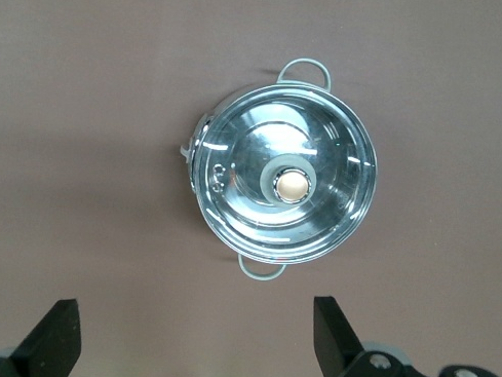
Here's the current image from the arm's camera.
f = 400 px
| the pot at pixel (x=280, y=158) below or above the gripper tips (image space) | above |
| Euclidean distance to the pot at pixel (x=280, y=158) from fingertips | 342 millimeters |
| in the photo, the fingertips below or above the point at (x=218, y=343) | above |
